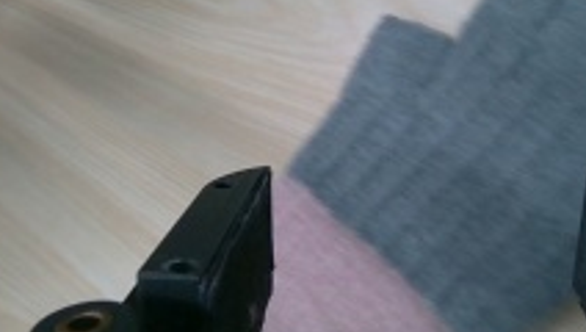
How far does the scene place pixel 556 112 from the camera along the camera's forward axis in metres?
0.159

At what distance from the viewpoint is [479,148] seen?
16.6 centimetres

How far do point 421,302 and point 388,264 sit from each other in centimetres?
1.4

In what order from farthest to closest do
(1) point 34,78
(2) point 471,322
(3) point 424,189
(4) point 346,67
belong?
(1) point 34,78
(4) point 346,67
(3) point 424,189
(2) point 471,322

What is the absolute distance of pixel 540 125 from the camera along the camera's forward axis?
0.525ft

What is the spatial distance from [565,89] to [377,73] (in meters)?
0.060

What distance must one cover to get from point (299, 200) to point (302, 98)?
0.051 m

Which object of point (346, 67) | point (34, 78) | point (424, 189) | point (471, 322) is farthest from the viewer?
point (34, 78)

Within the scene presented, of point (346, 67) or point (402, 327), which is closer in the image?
point (402, 327)

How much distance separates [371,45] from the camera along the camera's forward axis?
0.659 feet

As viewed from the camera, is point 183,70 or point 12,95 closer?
point 183,70

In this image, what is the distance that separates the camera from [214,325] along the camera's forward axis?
0.233 feet

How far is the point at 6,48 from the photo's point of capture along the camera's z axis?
0.336m

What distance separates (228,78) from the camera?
24.4 cm

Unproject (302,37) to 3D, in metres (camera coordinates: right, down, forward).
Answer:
(0.004, -0.049, 0.231)

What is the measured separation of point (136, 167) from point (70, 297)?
0.185 ft

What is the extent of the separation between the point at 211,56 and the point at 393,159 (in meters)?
0.107

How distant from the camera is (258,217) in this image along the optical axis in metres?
0.093

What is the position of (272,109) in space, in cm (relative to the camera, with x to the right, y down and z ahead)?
(-0.7, -2.1, 22.6)

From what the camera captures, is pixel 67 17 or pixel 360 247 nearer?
pixel 360 247

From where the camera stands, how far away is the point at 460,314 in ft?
0.494

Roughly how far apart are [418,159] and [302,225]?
1.56 inches

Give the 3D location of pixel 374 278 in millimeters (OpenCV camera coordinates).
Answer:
(23, 31, 164)
